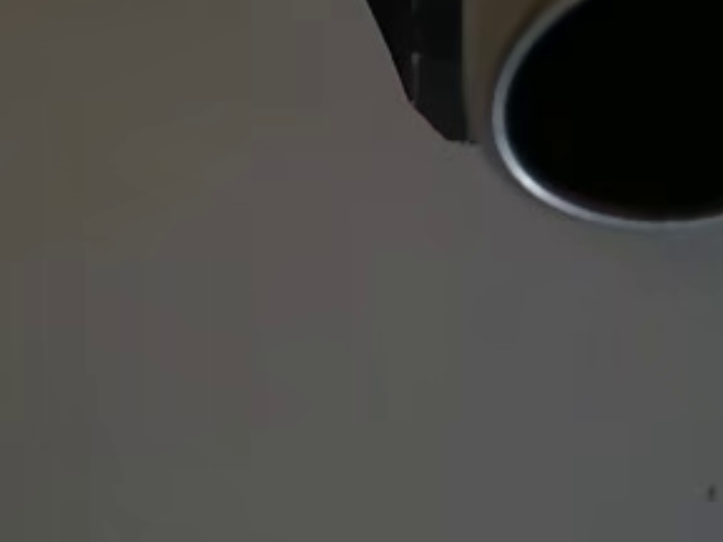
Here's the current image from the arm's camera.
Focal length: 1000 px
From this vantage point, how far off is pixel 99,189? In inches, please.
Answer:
~9.2 in
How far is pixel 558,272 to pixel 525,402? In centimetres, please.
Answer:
~6.3 cm
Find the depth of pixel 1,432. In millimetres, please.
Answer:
~202 mm
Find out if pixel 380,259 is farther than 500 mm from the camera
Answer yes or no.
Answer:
no
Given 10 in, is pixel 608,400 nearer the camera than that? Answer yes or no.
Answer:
no
